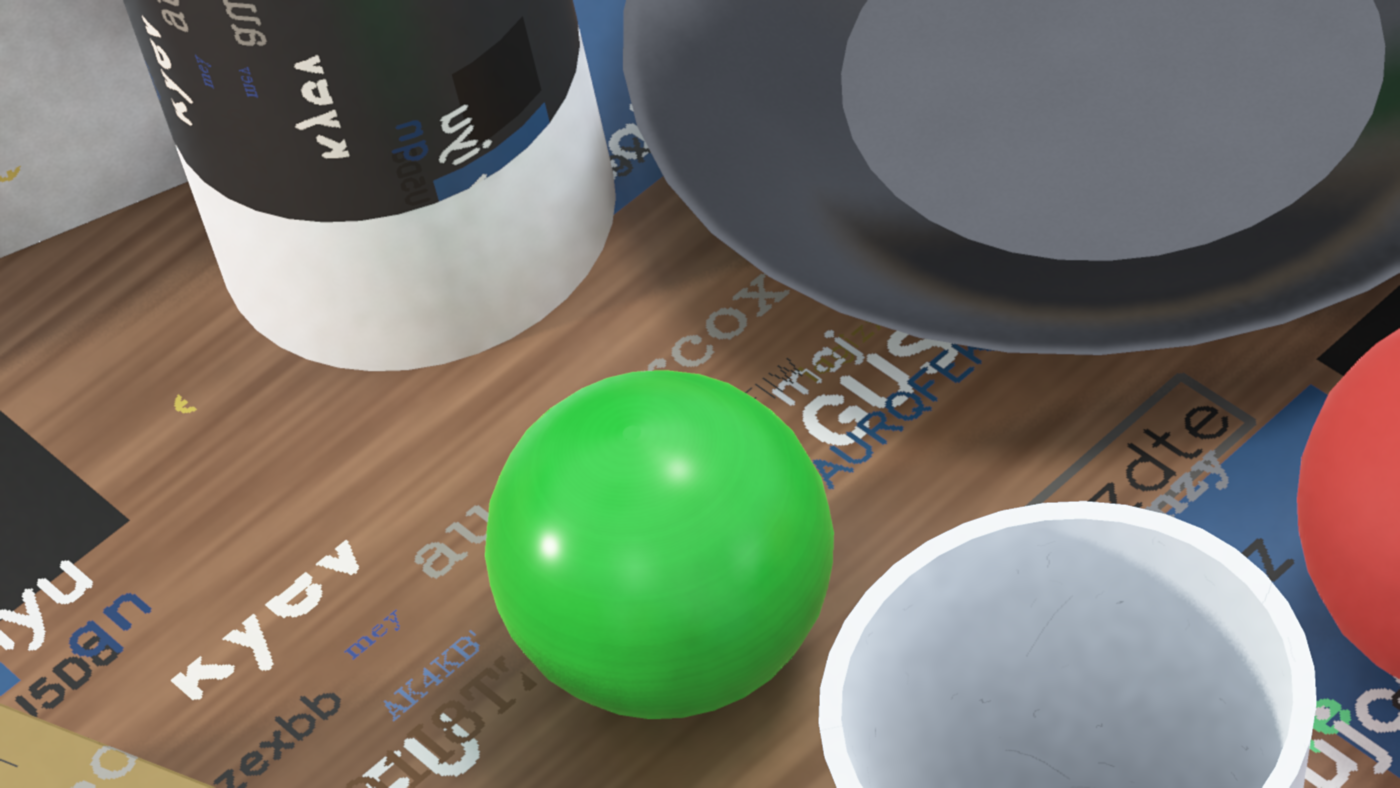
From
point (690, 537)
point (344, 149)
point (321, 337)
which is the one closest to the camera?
point (690, 537)

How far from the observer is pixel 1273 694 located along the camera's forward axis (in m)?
0.515

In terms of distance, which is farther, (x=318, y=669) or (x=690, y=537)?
(x=318, y=669)

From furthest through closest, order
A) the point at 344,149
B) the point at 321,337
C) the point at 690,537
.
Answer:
the point at 321,337 > the point at 344,149 > the point at 690,537

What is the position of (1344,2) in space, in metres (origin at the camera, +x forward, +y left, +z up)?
(0.705, -0.121, 0.073)

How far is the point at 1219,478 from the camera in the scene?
641mm

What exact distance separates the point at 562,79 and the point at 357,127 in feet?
0.145

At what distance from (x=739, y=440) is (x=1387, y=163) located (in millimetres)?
148

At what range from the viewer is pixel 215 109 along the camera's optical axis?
0.642m

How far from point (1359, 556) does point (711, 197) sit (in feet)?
0.495

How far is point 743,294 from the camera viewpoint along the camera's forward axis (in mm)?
684

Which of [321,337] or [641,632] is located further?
[321,337]

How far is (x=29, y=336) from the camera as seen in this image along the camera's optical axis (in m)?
0.704

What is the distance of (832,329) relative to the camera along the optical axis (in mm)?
676

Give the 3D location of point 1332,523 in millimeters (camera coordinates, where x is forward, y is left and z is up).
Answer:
(578, -97, -20)

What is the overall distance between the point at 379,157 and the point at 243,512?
7.1cm

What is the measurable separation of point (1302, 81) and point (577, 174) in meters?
0.135

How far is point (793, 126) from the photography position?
2.290ft

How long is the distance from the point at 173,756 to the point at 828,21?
0.636ft

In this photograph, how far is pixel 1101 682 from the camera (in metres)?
0.545

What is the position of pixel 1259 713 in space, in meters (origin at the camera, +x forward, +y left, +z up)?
(0.523, -0.078, -0.045)

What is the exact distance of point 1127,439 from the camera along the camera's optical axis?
2.130ft
